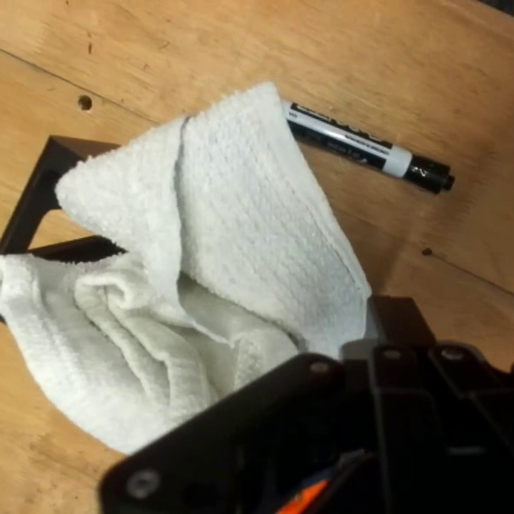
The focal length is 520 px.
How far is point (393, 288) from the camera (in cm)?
33.2
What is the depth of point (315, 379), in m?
0.116
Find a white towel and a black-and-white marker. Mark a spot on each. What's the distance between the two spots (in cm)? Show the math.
White towel: at (150, 327), depth ≈ 22.8 cm
Black-and-white marker: at (315, 129), depth ≈ 30.5 cm
Offset across the image ≈ 12.9 cm
Depth offset = 30.5 − 22.8 = 7.7 cm
Total distance = √(offset across the image² + depth offset²) = √(12.9² + 7.7²) = 15.0 cm
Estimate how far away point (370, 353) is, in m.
0.128
